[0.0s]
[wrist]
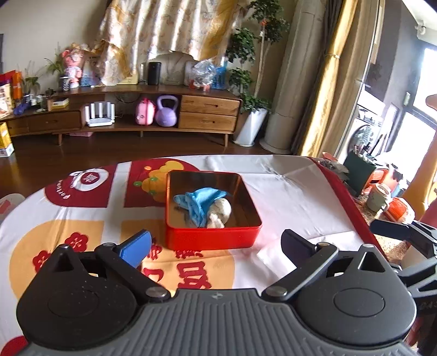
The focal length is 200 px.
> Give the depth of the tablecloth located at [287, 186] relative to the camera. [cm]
The distance from the camera to the tablecloth located at [287, 186] is 62.0 cm.
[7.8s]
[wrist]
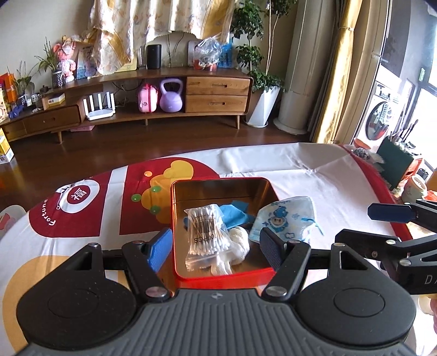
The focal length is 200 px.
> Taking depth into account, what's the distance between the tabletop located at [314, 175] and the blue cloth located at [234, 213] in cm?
Measured in 3D, the distance from the tabletop located at [314, 175] to the blue cloth located at [234, 213] is 30.3 cm.
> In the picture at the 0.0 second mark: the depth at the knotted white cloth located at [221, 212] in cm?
The estimated depth of the knotted white cloth located at [221, 212] from the camera is 41.0 cm.
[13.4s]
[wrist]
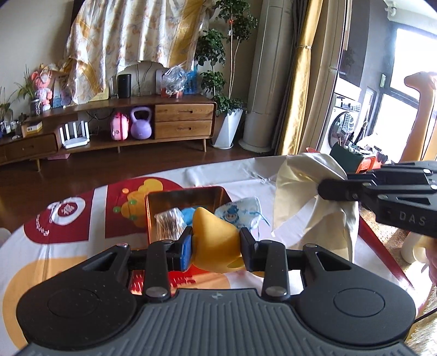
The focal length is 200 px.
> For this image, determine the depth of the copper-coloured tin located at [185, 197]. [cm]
The estimated depth of the copper-coloured tin located at [185, 197] from the camera is 46.4 cm.
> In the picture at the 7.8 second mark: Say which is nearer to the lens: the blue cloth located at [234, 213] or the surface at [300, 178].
Out of the blue cloth located at [234, 213] and the surface at [300, 178], closest to the camera is the blue cloth located at [234, 213].
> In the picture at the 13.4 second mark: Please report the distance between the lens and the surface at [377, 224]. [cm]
The distance between the camera and the surface at [377, 224] comes out to 51.3 cm.
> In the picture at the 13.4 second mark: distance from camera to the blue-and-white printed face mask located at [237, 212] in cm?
The blue-and-white printed face mask located at [237, 212] has a depth from the camera of 40.0 cm.
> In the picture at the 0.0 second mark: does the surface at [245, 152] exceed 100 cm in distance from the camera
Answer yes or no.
Yes
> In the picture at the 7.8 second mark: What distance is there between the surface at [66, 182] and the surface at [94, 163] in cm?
The estimated distance from the surface at [94, 163] to the surface at [66, 182] is 24.8 cm.
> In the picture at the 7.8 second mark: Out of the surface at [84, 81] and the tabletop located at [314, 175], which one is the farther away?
Comparing how far the surface at [84, 81] and the tabletop located at [314, 175] are from the camera, the farther is the surface at [84, 81].
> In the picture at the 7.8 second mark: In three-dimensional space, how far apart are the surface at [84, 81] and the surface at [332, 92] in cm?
Measured point to point, the surface at [84, 81] and the surface at [332, 92] are 196.3 cm apart.
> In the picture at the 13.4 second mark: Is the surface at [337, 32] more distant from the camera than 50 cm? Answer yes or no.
Yes
